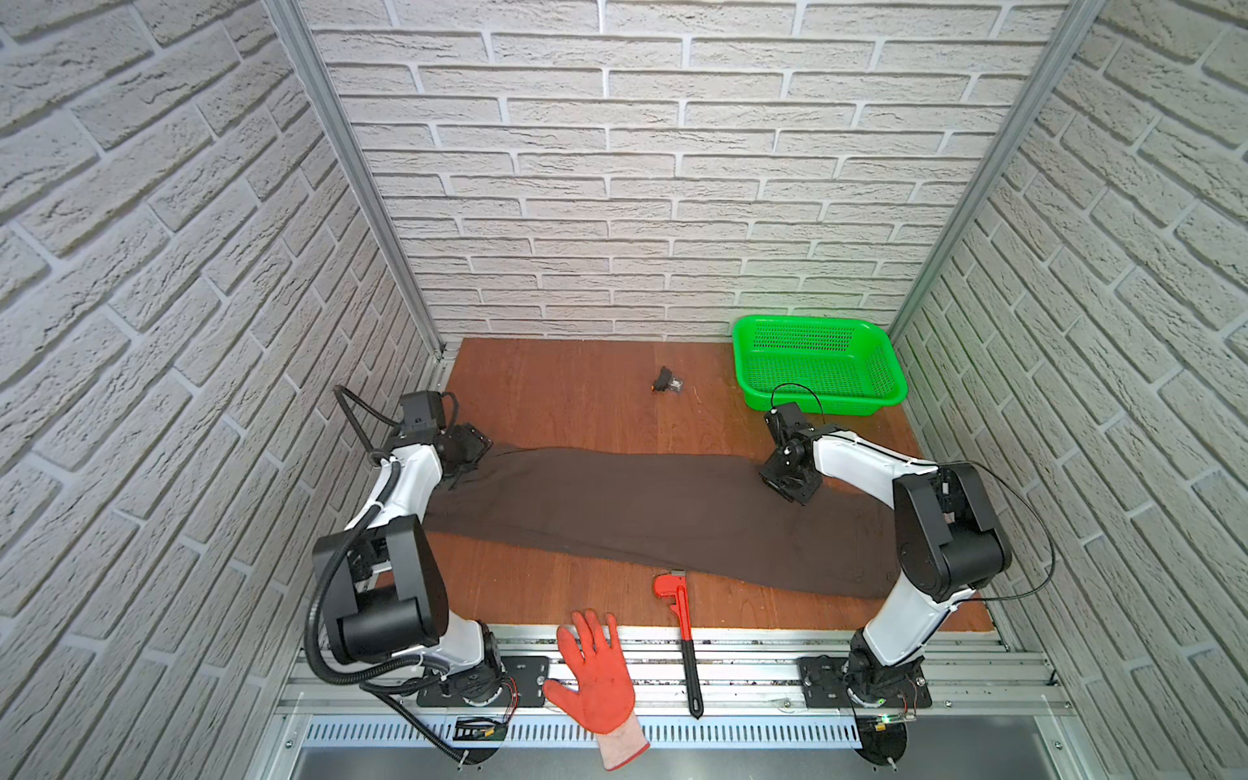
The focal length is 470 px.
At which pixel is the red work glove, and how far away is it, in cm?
(604, 703), 72.6 cm
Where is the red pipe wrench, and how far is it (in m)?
(671, 585), 0.842 m
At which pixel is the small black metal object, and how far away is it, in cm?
(665, 381), 115.5 cm
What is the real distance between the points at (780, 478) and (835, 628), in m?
0.27
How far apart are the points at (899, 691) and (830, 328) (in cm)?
79.6
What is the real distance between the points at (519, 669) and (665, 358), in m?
0.77
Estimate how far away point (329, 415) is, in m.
0.84
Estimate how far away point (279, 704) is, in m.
0.74
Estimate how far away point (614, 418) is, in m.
1.10
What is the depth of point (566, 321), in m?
1.22
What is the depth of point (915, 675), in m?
0.69
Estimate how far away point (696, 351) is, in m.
1.25
